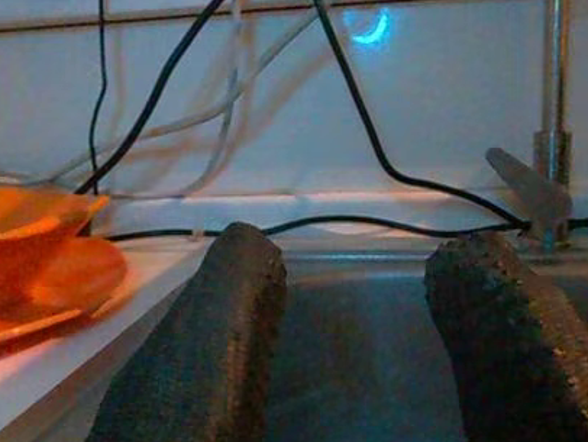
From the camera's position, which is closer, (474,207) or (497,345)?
(497,345)

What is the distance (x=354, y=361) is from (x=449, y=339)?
342mm

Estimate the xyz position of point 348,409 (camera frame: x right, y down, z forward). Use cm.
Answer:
(4.0, 13.8, 42.6)

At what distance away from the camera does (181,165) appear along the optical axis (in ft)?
1.76

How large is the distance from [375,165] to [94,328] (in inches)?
10.59

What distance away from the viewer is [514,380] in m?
0.07

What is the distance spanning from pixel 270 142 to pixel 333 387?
21.8 centimetres

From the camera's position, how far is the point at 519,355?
2.76 inches

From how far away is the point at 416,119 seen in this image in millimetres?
479

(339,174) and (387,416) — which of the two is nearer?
(387,416)

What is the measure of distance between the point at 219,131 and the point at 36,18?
7.38 inches

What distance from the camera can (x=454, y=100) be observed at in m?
0.47

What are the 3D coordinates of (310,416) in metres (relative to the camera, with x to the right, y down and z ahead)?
(0.012, 0.141, 0.418)

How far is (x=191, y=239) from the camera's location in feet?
1.68

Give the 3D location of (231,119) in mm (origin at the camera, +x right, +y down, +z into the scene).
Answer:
(-56, -90, 515)

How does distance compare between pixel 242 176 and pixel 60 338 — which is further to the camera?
pixel 242 176

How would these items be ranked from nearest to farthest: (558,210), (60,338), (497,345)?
(497,345), (60,338), (558,210)

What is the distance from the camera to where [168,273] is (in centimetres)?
43.6

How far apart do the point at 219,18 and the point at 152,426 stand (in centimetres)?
47.3

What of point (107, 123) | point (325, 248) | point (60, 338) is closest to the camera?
point (60, 338)

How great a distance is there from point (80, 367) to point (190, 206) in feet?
0.85

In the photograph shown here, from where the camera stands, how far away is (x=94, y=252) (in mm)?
433

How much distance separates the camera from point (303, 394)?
415 millimetres
